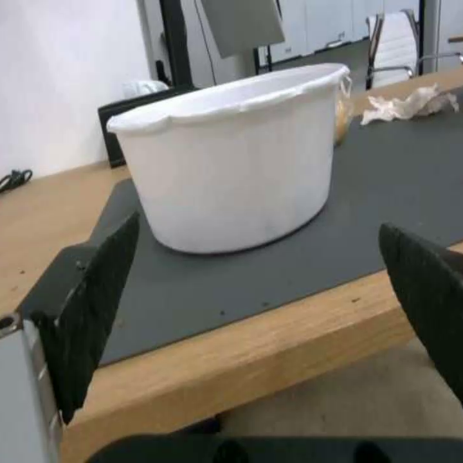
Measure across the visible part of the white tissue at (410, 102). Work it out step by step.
Physical size ≈ 15.4 cm
Opposite edges: (364, 110), (455, 96)
Size in the image = √((455 - 364)² + (110 - 96)²) = 92 px
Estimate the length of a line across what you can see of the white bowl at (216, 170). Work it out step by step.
Physical size ≈ 17.3 cm
Opposite edges: (137, 190), (332, 141)
Size in the image = √((332 - 137)² + (190 - 141)²) = 201 px
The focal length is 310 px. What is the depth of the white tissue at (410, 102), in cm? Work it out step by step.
Distance = focal length × physical size / size in the image = 310 × 15.4 / 92 = 51.9 cm
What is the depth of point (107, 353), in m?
0.203
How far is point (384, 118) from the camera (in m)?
0.519
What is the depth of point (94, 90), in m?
0.727
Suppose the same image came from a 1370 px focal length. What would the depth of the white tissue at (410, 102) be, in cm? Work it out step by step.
Distance = focal length × physical size / size in the image = 1370 × 15.4 / 92 = 229.3 cm
